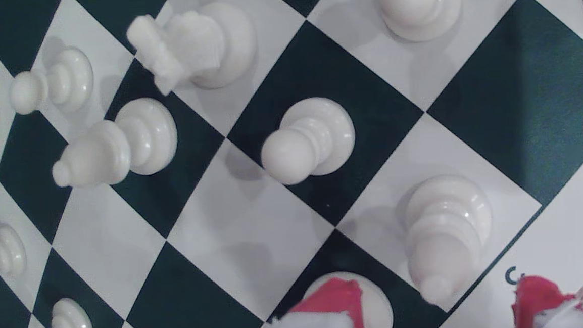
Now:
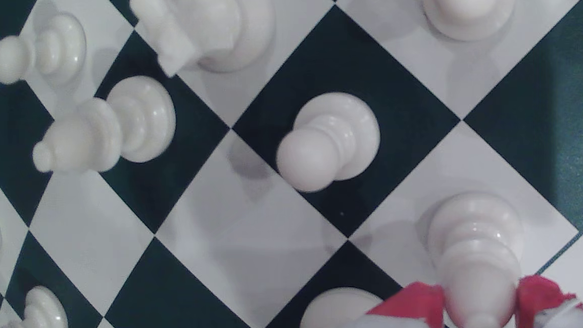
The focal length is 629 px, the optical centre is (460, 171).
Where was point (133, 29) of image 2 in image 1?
[133, 57]
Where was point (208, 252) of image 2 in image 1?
[214, 250]
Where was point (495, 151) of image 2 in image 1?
[458, 137]
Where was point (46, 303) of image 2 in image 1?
[72, 313]
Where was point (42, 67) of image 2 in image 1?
[54, 97]
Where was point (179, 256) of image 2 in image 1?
[189, 257]
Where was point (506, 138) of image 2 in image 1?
[466, 124]
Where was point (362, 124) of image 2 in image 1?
[338, 123]
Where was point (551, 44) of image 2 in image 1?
[499, 37]
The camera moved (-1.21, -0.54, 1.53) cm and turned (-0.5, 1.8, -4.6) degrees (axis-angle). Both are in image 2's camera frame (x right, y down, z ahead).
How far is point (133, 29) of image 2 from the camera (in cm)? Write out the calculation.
In image 1: (133, 57)
Lens distortion: too large to triangulate
Depth by eye ≈ 12.9 cm
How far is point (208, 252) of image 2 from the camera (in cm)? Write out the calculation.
In image 1: (214, 250)
Lens distortion: too large to triangulate
Depth by eye ≈ 14.2 cm
